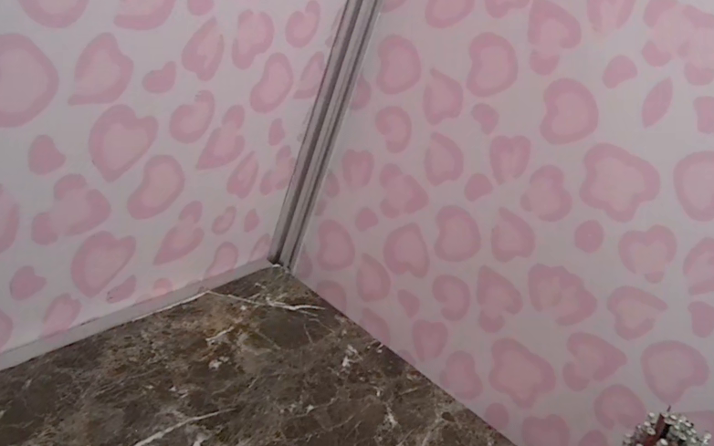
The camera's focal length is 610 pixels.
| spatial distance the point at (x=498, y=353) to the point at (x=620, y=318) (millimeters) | 166 |
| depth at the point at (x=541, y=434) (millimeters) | 776 |
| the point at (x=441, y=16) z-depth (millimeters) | 754 |
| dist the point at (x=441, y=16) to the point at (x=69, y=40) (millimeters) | 419 |
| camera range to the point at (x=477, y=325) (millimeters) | 802 |
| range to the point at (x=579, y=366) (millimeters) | 735 |
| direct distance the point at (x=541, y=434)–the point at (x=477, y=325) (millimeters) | 154 |
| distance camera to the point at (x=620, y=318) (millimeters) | 698 |
